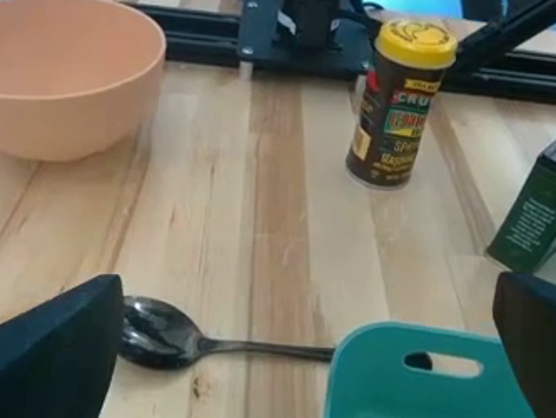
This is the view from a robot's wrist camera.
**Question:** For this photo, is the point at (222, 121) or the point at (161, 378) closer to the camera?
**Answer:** Closer: the point at (161, 378)

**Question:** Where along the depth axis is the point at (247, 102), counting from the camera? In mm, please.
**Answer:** Roughly 460 mm.

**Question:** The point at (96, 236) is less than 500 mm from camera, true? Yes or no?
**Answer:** yes

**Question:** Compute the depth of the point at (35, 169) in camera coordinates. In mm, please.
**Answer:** Roughly 361 mm.

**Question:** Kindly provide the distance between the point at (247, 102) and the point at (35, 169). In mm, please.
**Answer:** Approximately 181 mm.

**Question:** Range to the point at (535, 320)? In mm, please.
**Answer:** The depth is 95 mm.

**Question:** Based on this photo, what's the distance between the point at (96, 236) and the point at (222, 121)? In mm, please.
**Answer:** I'd say 154 mm.

